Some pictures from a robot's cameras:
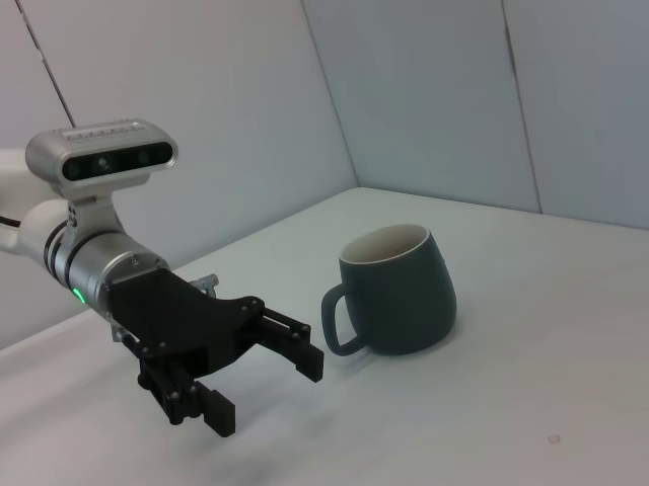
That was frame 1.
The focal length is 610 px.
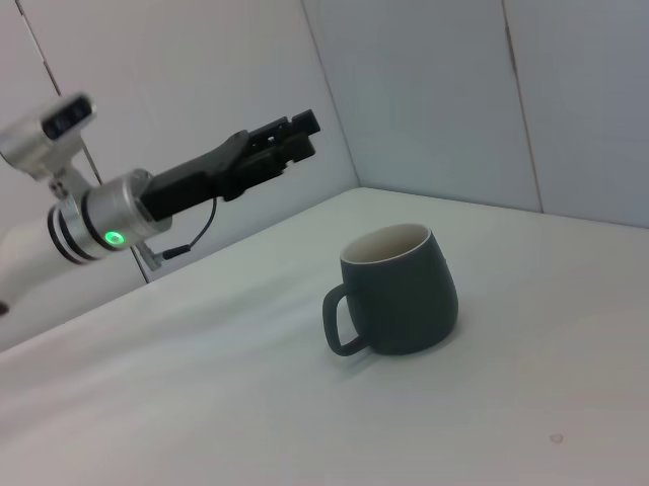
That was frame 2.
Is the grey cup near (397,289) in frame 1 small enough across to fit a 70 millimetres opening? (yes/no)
No.
